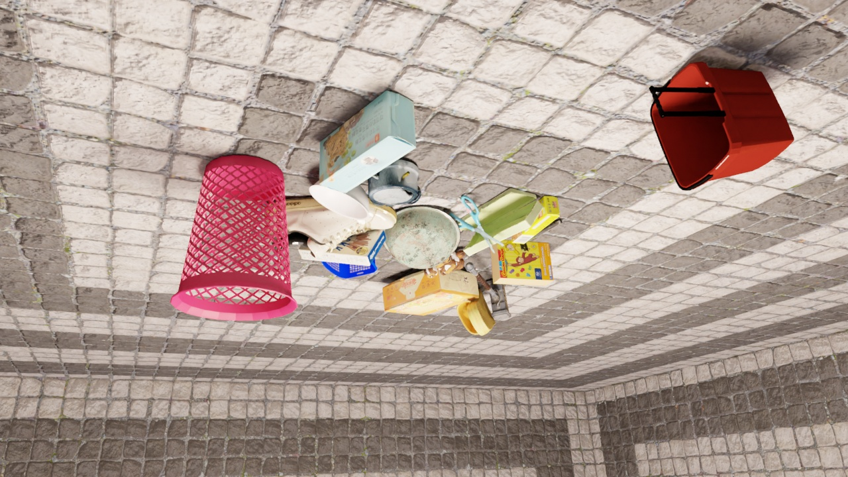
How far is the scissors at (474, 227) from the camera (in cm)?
115.8
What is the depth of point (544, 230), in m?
1.254
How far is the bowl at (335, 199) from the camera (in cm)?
102.8
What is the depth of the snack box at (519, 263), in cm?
134.6
